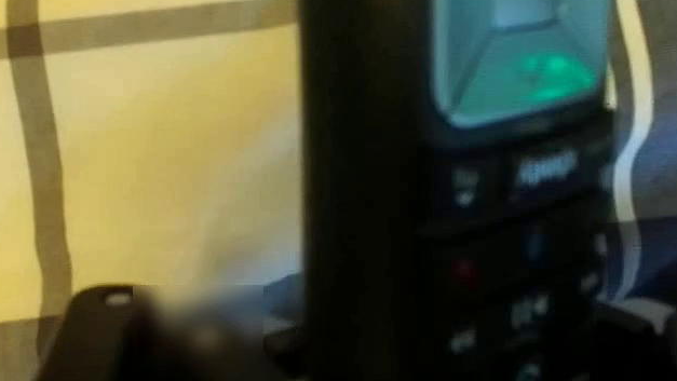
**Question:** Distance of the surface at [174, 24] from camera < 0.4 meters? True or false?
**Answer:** true

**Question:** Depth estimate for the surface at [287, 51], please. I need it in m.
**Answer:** It's about 0.223 meters away.

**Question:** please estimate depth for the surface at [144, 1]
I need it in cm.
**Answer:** It's 21.6 centimeters away.

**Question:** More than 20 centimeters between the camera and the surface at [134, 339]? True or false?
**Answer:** false

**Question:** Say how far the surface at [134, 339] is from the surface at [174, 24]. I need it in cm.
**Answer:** Somewhere around 12.7 centimeters.

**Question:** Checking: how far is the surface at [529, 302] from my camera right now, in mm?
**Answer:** Roughly 96 millimeters from the viewpoint.

